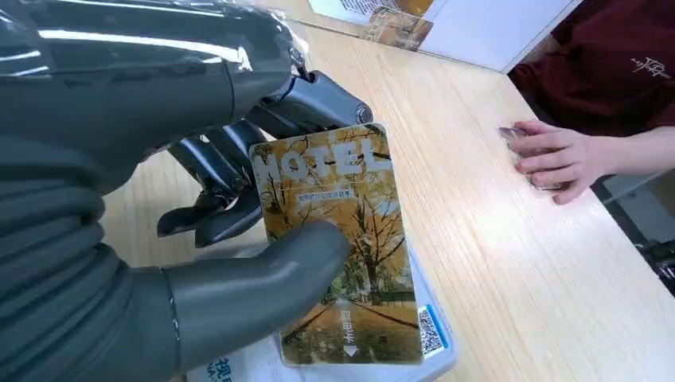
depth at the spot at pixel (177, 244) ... 16.0 cm
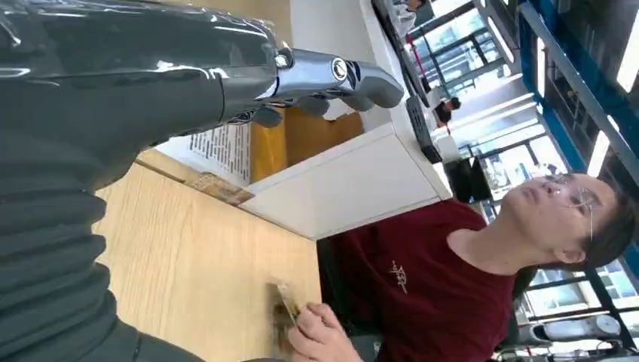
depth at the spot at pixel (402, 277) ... 59.6 cm
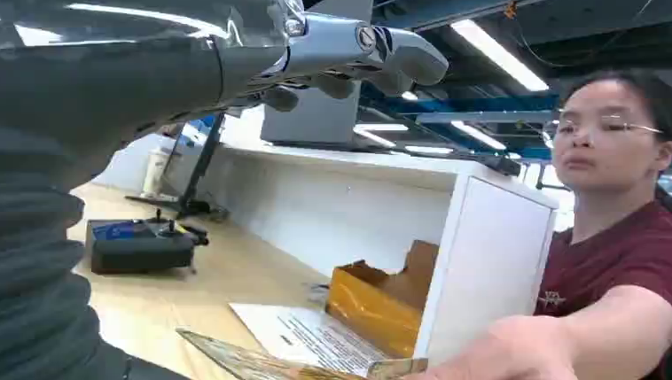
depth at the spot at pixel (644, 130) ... 53.6 cm
